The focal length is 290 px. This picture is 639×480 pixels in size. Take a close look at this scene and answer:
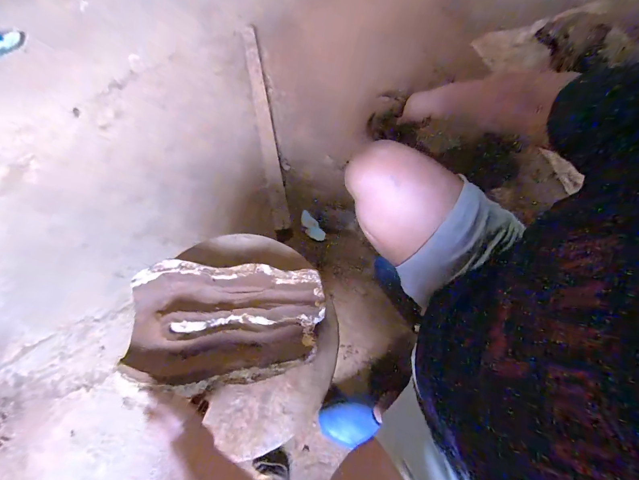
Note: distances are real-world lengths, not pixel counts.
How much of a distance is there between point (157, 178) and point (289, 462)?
3.100 ft

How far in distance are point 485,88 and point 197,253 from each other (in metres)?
0.686

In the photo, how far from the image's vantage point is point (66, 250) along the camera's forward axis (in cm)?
89.2

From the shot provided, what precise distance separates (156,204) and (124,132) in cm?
31.4

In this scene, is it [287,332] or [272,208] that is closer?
[287,332]

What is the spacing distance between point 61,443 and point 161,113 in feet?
3.408

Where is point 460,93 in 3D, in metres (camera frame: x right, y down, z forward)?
(0.303, -0.313, 0.616)

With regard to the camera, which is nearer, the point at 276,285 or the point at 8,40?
the point at 276,285

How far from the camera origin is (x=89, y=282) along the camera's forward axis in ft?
2.854

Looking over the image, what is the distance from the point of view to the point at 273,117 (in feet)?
3.276

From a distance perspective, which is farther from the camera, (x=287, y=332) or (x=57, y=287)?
(x=57, y=287)

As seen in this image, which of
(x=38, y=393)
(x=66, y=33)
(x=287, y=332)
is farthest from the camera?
(x=66, y=33)

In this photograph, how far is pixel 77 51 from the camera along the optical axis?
3.573 feet

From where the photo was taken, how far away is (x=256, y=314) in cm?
50.6

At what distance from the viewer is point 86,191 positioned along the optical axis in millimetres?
967

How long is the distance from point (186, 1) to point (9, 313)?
1.297m

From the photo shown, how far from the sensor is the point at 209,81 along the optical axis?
1016mm

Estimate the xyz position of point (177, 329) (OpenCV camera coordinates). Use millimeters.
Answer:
(-248, 157, 504)

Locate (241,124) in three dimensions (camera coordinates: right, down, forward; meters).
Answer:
(-0.273, -0.401, 1.002)

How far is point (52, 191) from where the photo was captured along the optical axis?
964 mm

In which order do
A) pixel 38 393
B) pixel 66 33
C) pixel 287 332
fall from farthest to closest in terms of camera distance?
1. pixel 66 33
2. pixel 38 393
3. pixel 287 332

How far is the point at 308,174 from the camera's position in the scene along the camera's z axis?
3.084ft

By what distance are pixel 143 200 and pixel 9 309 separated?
0.489m
